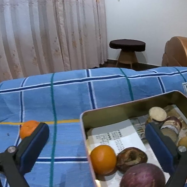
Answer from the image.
For this image, determine the depth of the purple round fruit at pixel [141, 185]. In cm, please. A rough figure will do. 8 centimetres.
Depth to the corked jar at pixel [169, 128], please. In cm, please. A rough figure will do. 15 centimetres.
depth from camera for the gold metal tin at pixel [139, 109]
In cm, please. A rough figure will do. 21 centimetres.
